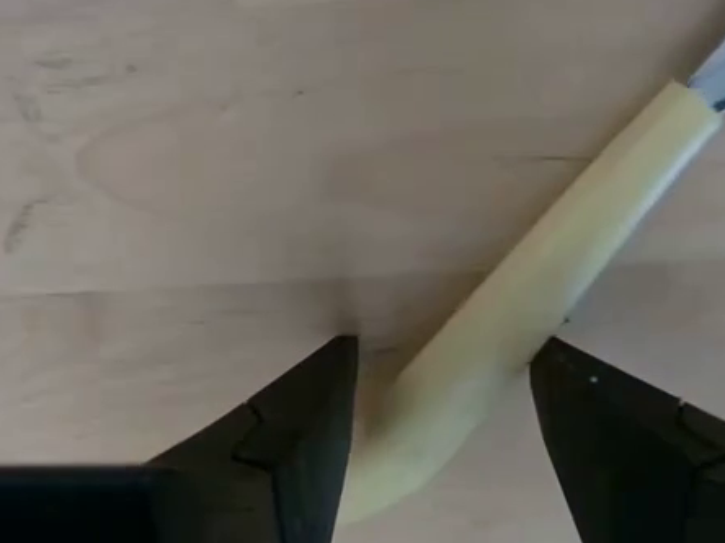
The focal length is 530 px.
Q1. Find the distance between point <502, 67> and the camera.
[1] 0.3 inches
[2] 3.2 inches
[3] 0.7 inches
[4] 1.5 inches
A1. 2

Q2. Determine the distance from point <680, 101> to point <699, 203>.
A2. 0.8 inches

Q3. Please estimate how far point <247, 305> lies from point <502, 67>.
[1] 1.4 inches
[2] 0.8 inches
[3] 4.5 inches
[4] 2.5 inches
A3. 4

Q4. How far does point <247, 305> lie from the point of view of this shot?
[1] 2.0 inches
[2] 4.2 inches
A4. 2

Q5. What distance separates point <266, 141> from the camera?
[1] 3.5 inches
[2] 2.3 inches
A5. 1

